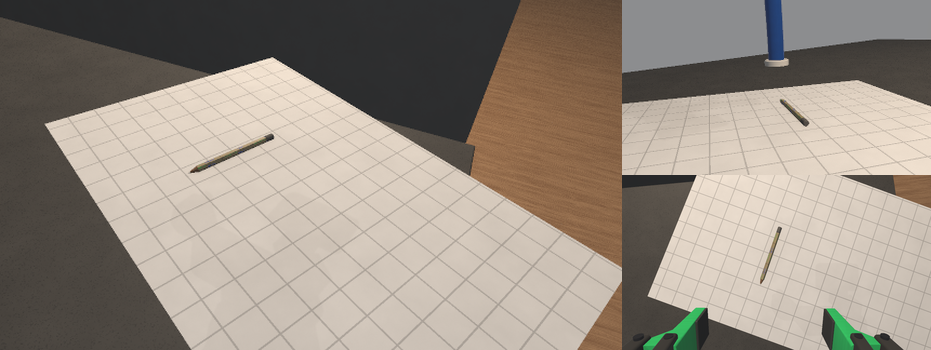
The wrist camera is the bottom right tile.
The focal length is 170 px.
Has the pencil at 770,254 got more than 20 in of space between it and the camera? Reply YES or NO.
NO.

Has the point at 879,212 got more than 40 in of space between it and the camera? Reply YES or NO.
NO.

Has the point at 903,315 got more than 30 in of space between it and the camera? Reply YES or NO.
NO.

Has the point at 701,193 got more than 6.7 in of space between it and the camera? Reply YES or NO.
YES.

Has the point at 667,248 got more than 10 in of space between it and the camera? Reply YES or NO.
YES.

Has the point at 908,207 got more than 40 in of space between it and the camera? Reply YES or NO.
NO.

